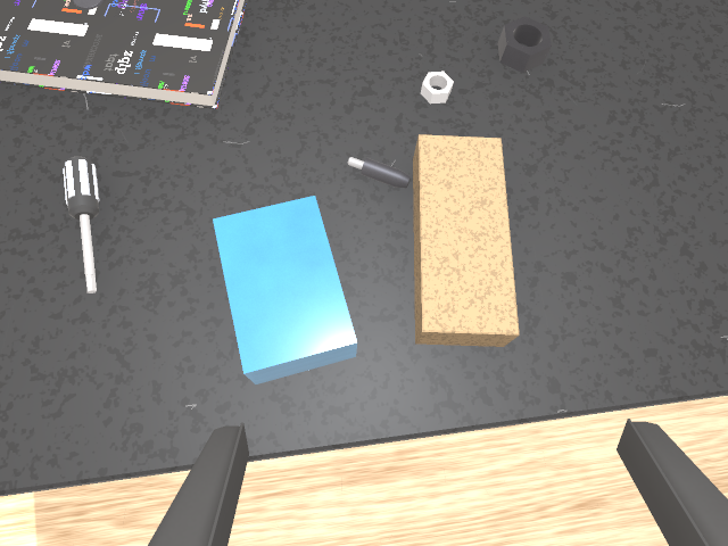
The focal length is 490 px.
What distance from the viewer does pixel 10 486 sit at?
0.25 metres

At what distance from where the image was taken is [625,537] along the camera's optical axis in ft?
3.04

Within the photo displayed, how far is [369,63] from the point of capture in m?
0.36

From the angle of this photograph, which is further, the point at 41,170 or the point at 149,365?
the point at 41,170

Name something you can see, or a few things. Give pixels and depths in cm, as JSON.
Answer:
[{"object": "box", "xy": [462, 243], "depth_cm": 27.7}, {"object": "nut", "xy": [437, 81], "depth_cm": 35.1}, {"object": "screwdriver", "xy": [83, 206], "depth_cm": 29.2}, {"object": "block", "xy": [283, 290], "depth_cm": 25.7}, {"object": "book", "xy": [122, 48], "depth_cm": 33.8}, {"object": "plug", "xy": [381, 172], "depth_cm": 31.4}]

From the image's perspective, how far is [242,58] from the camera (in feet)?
1.17

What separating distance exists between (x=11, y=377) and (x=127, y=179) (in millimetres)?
133

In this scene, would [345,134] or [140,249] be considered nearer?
[140,249]

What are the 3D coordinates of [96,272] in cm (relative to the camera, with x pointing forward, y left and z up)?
(29.4, 15.9, 0.0)

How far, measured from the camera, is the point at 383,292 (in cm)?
29.6

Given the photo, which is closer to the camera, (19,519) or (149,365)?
(149,365)

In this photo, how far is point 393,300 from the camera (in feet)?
0.97

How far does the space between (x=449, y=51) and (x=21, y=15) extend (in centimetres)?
30.5

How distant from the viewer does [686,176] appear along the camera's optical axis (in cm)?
33.4

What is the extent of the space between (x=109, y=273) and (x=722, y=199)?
1.296 feet

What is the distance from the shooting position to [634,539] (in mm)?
926

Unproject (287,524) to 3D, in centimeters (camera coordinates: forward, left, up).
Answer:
(91.4, 14.2, -46.6)

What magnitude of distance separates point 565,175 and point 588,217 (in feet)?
0.11
